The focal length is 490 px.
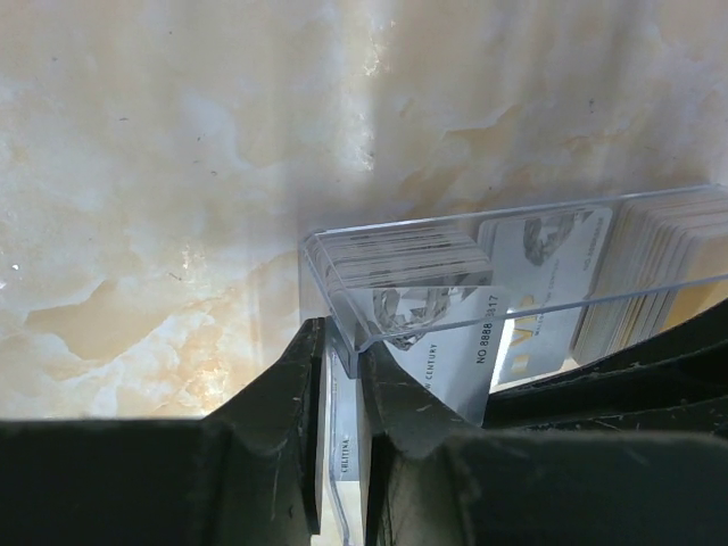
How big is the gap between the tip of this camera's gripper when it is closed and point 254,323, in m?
0.047

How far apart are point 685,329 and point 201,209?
0.146m

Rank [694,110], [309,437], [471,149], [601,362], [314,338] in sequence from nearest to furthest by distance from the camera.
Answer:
[309,437] → [314,338] → [601,362] → [471,149] → [694,110]

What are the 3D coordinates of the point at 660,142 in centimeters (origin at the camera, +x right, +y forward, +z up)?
(12.0, 20.3, 5.3)

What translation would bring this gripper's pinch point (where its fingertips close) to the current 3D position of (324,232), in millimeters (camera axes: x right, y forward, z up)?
(-7, 22, 33)

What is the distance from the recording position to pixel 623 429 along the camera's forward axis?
0.131 metres

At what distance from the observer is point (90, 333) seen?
0.161 metres

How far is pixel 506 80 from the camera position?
16.6 cm

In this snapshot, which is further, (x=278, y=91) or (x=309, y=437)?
(x=278, y=91)

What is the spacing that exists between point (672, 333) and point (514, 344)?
0.087m

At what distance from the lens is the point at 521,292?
21.2 centimetres

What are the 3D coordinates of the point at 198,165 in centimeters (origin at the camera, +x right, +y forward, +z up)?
(-5.0, 14.6, 3.3)

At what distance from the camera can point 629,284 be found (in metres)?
0.211

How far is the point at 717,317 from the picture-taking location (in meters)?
0.135

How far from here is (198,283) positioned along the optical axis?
166 mm

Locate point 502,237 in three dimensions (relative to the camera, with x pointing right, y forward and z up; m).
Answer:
(0.054, 0.195, 0.014)

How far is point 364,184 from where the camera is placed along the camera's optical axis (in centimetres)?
16.8

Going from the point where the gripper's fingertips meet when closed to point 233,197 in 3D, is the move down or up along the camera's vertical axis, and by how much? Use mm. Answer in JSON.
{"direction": "up", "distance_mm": 43}

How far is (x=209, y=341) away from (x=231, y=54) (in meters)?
0.099

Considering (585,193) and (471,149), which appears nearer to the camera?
(471,149)

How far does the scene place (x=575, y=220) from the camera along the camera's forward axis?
20.5cm

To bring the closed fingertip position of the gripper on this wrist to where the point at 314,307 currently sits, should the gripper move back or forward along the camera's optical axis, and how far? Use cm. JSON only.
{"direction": "forward", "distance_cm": 3.8}

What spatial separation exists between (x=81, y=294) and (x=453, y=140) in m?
0.134

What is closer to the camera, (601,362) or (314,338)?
(314,338)

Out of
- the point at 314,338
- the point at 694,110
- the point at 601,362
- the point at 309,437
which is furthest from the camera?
the point at 694,110

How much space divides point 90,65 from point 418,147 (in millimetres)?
100

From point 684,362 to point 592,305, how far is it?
0.096 metres
